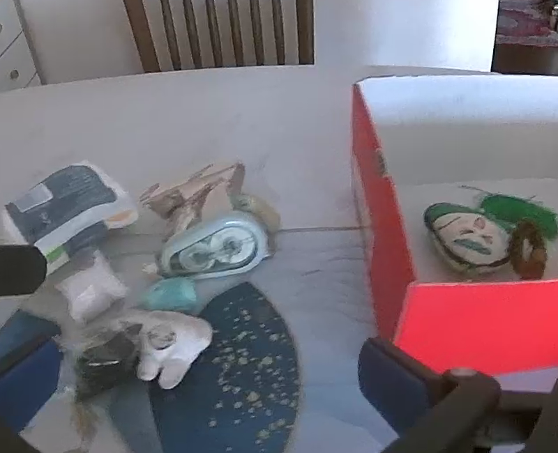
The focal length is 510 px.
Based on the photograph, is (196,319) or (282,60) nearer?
(196,319)

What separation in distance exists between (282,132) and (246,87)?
0.109 m

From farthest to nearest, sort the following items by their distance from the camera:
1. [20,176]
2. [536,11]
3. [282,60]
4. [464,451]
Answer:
1. [536,11]
2. [282,60]
3. [20,176]
4. [464,451]

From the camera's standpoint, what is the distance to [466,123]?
42.6 cm

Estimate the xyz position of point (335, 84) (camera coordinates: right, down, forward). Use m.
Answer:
(0.071, -0.170, 0.609)

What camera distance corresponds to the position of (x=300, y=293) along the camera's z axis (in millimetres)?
393

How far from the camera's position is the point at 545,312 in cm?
26.9

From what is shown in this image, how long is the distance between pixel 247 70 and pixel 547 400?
0.618m

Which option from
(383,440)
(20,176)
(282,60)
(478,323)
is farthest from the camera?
(282,60)

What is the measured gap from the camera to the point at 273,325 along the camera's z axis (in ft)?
1.221

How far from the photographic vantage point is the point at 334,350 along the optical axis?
1.164 feet

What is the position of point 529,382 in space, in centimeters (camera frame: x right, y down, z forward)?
(17.7, 10.7, 31.9)

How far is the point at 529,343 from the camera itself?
297mm

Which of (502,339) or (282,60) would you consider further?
(282,60)

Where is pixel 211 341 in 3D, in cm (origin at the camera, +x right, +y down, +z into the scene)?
(-4.7, 8.3, 36.3)

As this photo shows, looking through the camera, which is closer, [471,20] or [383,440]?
[383,440]

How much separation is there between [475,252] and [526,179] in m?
0.161

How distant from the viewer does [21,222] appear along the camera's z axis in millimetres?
375

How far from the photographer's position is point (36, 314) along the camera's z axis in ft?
1.261

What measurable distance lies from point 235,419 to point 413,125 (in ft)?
0.903

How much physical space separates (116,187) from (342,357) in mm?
239

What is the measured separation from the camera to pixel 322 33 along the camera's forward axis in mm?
1303
